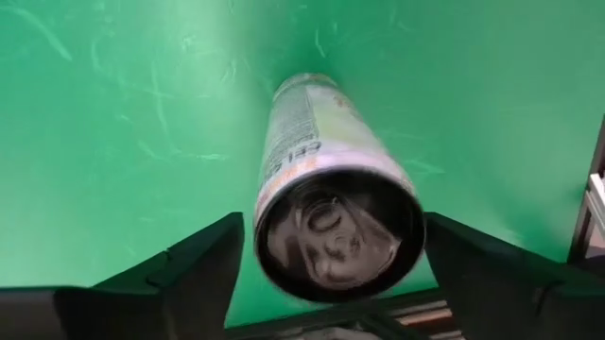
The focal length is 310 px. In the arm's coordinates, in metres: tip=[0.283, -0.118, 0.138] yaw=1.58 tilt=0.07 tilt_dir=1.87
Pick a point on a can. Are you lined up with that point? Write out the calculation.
Can: pixel (341, 228)
Spot straight below the gripper: (333, 227)
Error right in the picture ≈ 0.000 m
Error up in the picture ≈ 0.007 m
Picture right, in the arm's axes = (cos(yaw), sin(yaw)) = (cos(1.58), sin(1.58)) = (-0.009, 1.000)
Picture up, in the arm's axes = (-sin(yaw), cos(yaw)) = (-1.000, -0.009)
Move = error right * picture right + error up * picture up = 0.000 * (-0.009, 1.000) + 0.007 * (-1.000, -0.009) = (-0.007, 0.000) m
New position = tip + move = (0.283, -0.118) + (-0.007, 0.000) = (0.276, -0.118) m
Distance to move = sqrt((-0.007)^2 + 0.000^2) = 0.007 m
Lined up (within 0.02 m)? 0.007 < 0.02, so yes
